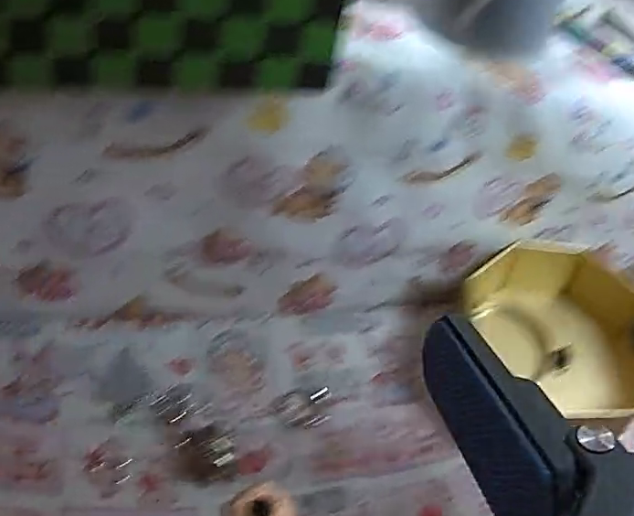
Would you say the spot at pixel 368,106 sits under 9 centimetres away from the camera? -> nope
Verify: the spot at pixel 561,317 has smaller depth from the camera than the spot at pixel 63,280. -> nope
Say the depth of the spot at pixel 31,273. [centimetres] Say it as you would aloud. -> twenty-three centimetres
